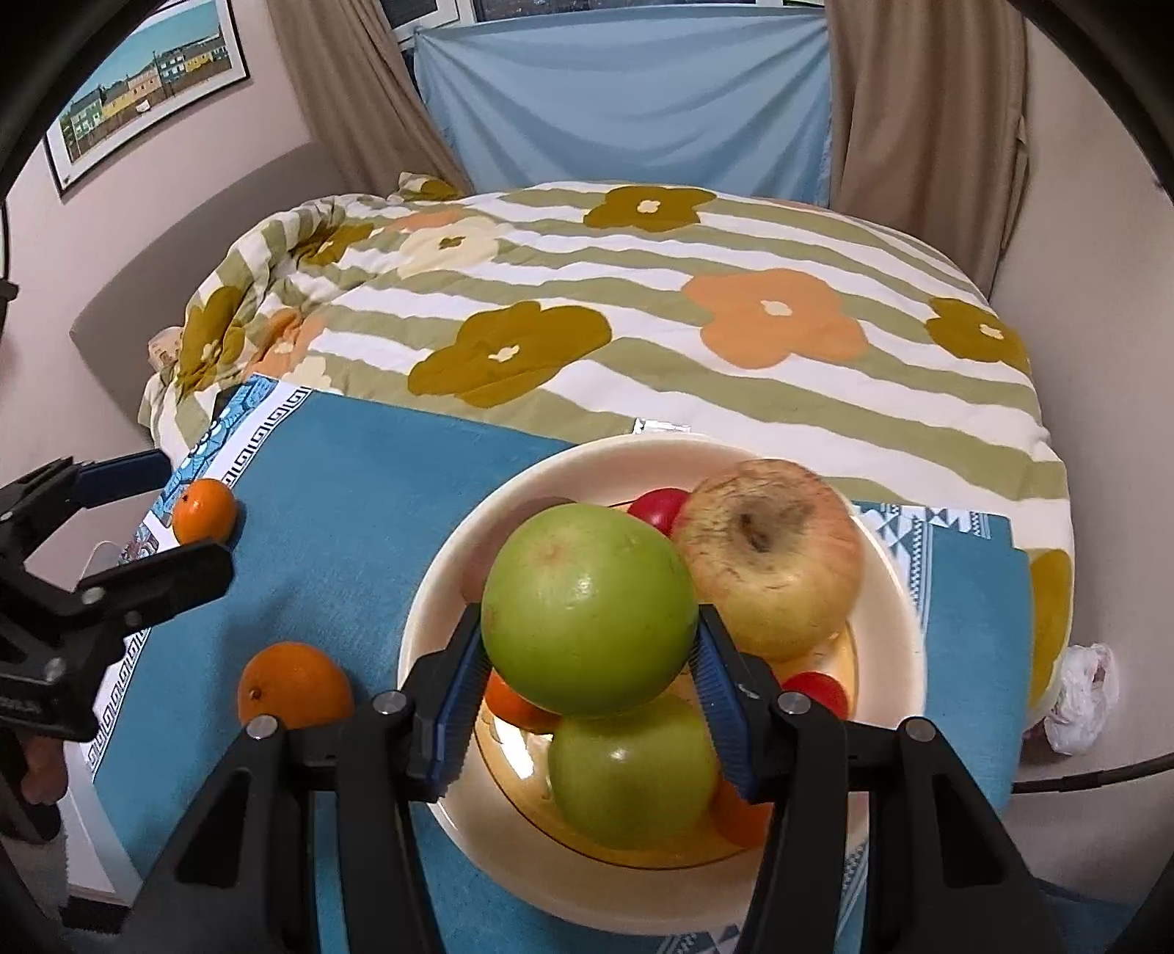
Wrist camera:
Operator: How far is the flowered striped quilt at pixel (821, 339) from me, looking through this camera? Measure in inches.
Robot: 21.6 in
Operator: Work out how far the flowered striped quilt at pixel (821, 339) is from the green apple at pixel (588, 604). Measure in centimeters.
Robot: 61.7 cm
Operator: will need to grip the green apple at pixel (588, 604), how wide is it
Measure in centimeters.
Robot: 4.8 cm
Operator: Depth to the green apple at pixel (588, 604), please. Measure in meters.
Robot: 0.087 m
